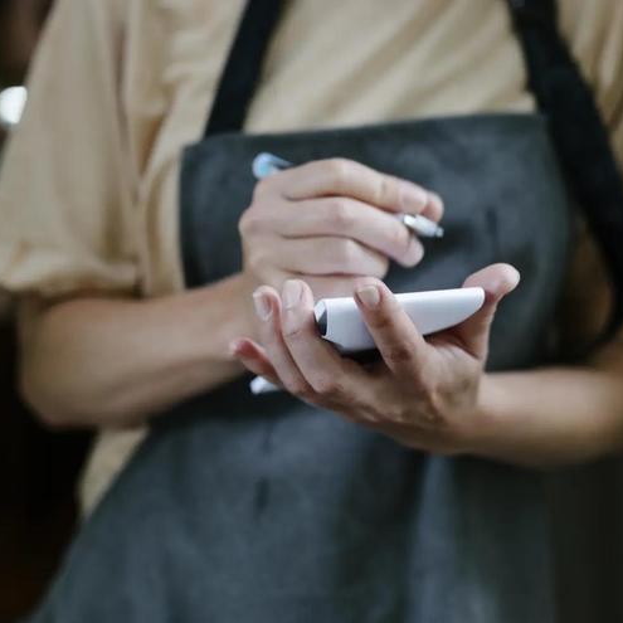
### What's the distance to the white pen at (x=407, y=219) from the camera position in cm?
About 89.7 cm.

